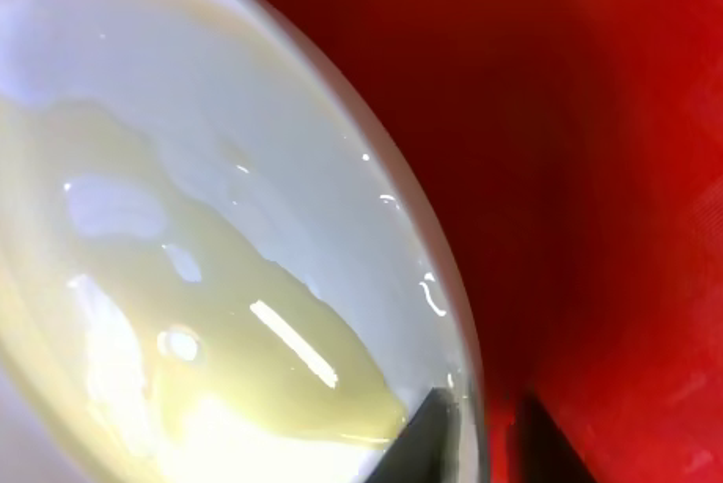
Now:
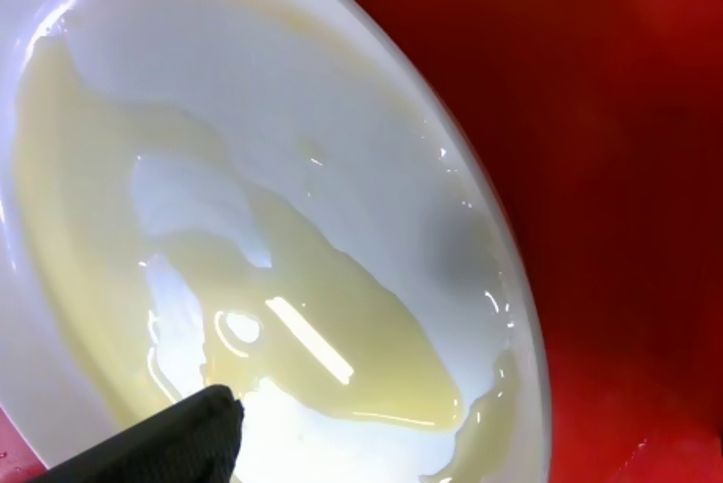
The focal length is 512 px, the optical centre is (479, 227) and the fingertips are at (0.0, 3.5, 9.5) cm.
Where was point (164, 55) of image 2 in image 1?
[74, 53]
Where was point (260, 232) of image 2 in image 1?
[188, 243]
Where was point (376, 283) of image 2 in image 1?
[311, 296]
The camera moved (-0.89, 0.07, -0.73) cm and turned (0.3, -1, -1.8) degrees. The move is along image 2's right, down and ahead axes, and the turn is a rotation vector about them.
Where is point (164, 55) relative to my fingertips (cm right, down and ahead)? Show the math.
Match in image 1: (74, 53)
Lens distortion: small
With the camera's turn undone = (74, 53) rotated by (-0.3, 1, 1.8) degrees = (95, 46)
Disparity in x = 95 − 164 = -69 px
Pixels from centre = 95 − 479 = -384 px
Depth = (focal length × move right − pixels from centre × move ahead) ÷ disparity = (512 × (-0.89) − (-384) × (-0.73)) ÷ (-69) = (-455.68 − 280.32) ÷ (-69) = -736 ÷ (-69) = 10.7 cm
Right of the camera = (x − centre x) × depth ÷ focal length = (164 − 479) × 10.7 ÷ 512 = -6.6 cm
Down from the camera = (y − centre y) × depth ÷ focal length = (55 − 227) × 10.7 ÷ 512 = -3.6 cm
From the fingertips = (right, down, depth) − fingertips = (-6.6, -3.6, 10.7) − (0.0, 3.5, 9.5) = (-6.6, -7.1, 1.2) cm
Between the fingers? no
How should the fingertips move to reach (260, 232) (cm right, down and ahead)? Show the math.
Match in image 1: (188, 243)
Lens distortion: small
With the camera's turn undone = (188, 243) rotated by (-0.3, 1, 1.8) degrees = (199, 237)
Disparity in x = 199 − 260 = -61 px
Pixels from centre = 199 − 479 = -280 px
Depth = (focal length × move right − pixels from centre × move ahead) ÷ disparity = (512 × (-0.89) − (-280) × (-0.73)) ÷ (-61) = (-455.68 − 204.4) ÷ (-61) = -660.08 ÷ (-61) = 10.8 cm
Right of the camera = (x − centre x) × depth ÷ focal length = (260 − 479) × 10.8 ÷ 512 = -4.6 cm
Down from the camera = (y − centre y) × depth ÷ focal length = (232 − 227) × 10.8 ÷ 512 = 0.1 cm
From the fingertips = (right, down, depth) − fingertips = (-4.6, 0.1, 10.8) − (0.0, 3.5, 9.5) = (-4.6, -3.4, 1.3) cm
Between the fingers? no
